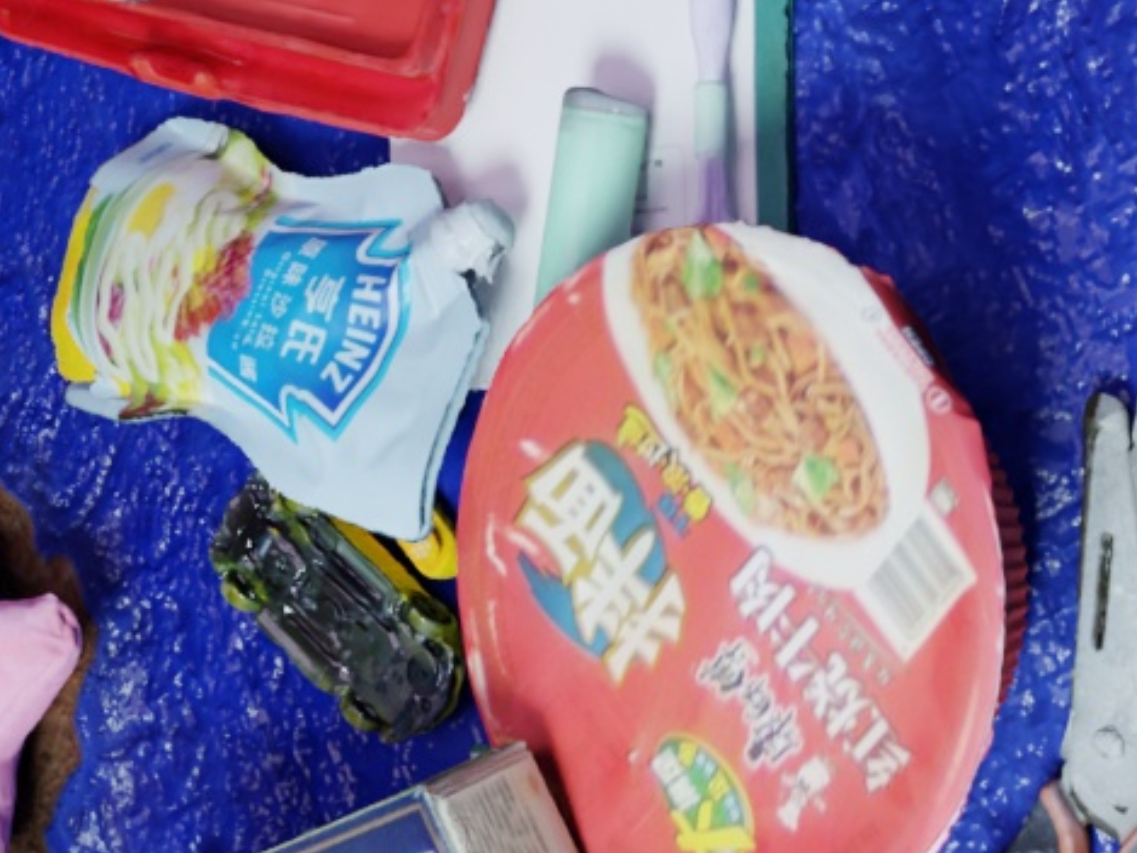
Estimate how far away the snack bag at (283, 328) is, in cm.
71.7
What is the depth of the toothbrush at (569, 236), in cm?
67.0
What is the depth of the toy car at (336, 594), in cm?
72.4
